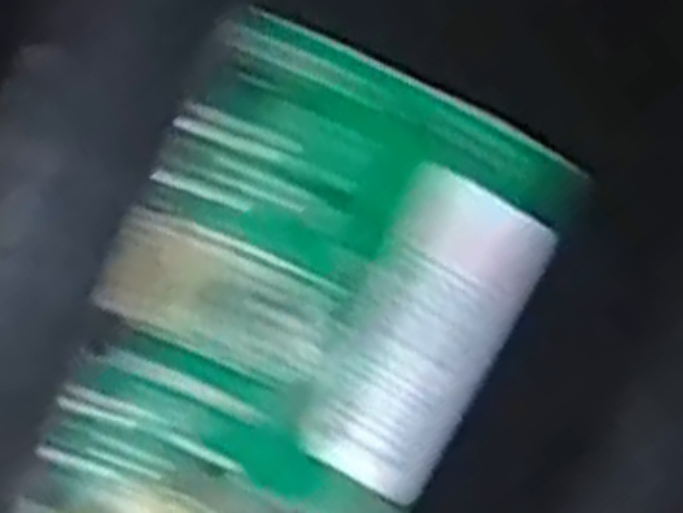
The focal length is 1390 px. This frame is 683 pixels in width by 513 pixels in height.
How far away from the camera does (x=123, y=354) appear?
0.708 feet

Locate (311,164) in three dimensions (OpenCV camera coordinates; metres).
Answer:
(-0.005, -0.014, 0.215)

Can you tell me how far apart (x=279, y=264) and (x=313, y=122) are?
0.073 feet

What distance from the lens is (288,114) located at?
21.3 centimetres

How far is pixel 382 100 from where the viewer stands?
21.4 cm

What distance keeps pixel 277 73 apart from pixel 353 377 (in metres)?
0.049

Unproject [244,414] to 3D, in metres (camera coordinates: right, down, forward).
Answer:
(-0.015, 0.025, 0.219)

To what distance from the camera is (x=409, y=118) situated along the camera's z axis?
0.705ft

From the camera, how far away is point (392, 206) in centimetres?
21.7

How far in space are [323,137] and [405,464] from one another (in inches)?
2.12

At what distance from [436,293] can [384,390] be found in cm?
1.7

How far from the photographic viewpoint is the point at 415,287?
219mm

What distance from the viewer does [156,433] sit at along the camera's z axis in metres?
0.219

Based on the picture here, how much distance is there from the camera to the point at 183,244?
214mm

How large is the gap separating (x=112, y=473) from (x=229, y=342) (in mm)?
28

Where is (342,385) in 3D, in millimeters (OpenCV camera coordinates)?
(0, 20, 219)

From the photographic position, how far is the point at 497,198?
21.8cm

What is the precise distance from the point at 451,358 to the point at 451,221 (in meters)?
0.022
